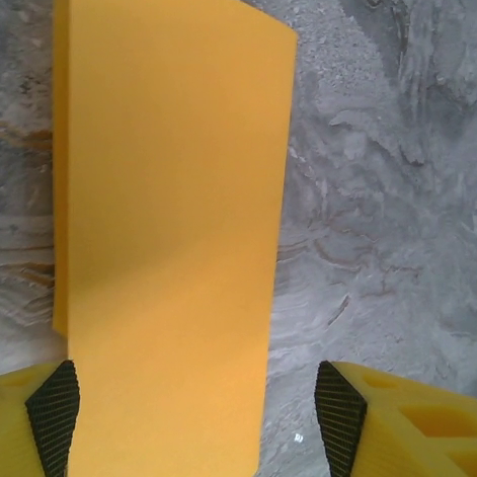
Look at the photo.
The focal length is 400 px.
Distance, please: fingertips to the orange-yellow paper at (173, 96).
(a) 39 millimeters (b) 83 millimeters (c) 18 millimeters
(b) 83 millimeters
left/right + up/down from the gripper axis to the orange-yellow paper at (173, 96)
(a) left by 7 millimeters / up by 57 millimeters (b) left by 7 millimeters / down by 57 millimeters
(a) left by 7 millimeters / up by 57 millimeters
